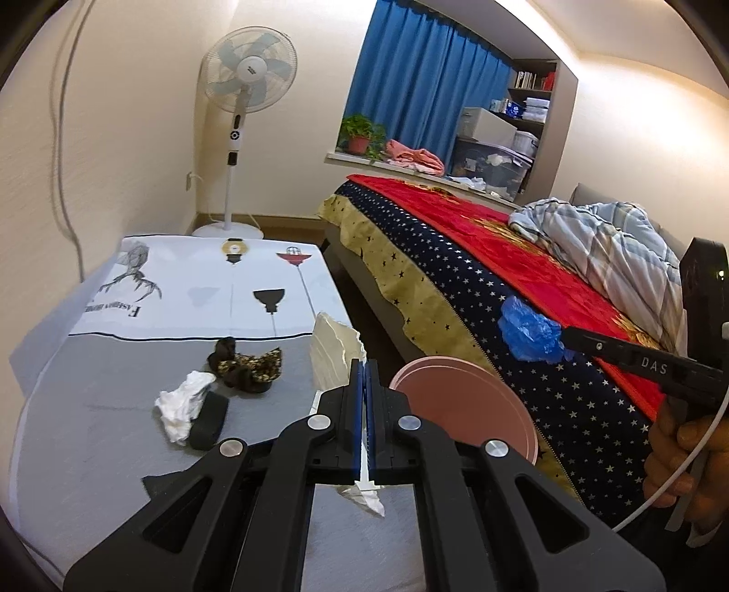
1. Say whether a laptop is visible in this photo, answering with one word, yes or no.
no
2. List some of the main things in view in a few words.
fan, bed, curtain, potted plant, round basin
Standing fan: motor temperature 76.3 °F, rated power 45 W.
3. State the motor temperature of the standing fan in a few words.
76.3 °F
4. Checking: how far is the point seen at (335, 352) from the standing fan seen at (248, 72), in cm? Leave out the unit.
125.7
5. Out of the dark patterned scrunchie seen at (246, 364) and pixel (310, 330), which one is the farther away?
pixel (310, 330)
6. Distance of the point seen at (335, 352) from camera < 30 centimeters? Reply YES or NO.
YES
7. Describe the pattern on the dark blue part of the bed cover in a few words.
small pale stars
